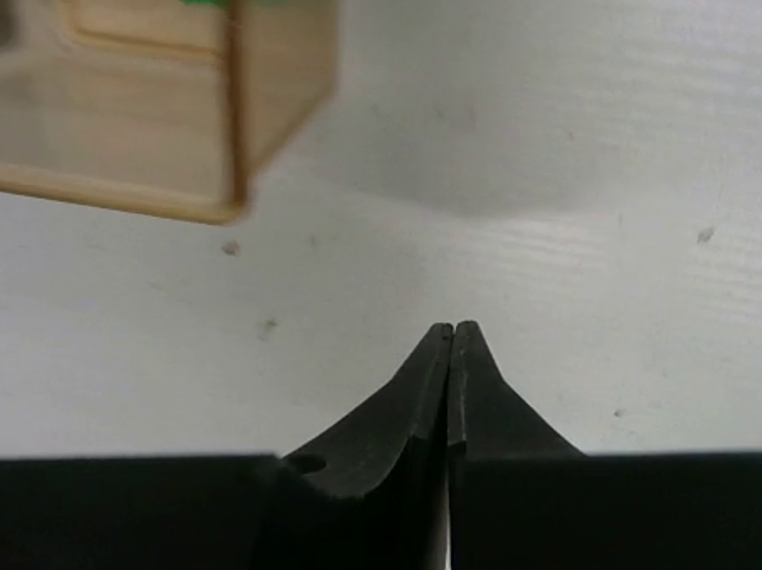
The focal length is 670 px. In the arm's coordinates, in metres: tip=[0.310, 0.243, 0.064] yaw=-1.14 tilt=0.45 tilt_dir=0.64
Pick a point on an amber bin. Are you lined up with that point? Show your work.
Amber bin: pixel (96, 89)
Where the gripper would land: (473, 264)
Gap right in the image ≈ -0.091 m
Gap up in the image ≈ 0.049 m
Image right, in the arm's axes = (cos(yaw), sin(yaw)) = (cos(-1.14), sin(-1.14)) = (0.418, -0.909)
Image up, in the arm's axes = (-sin(yaw), cos(yaw)) = (0.909, 0.418)
Move = gap right × image right + gap up × image up = -0.091 × (0.418, -0.909) + 0.049 × (0.909, 0.418) = (0.007, 0.103) m
Target = tip + move = (0.310, 0.243) + (0.007, 0.103) = (0.317, 0.346) m
Distance to move = √(0.007² + 0.103²) = 0.103 m
Lined up (within 0.02 m)? 0.103 ≥ 0.02, so no
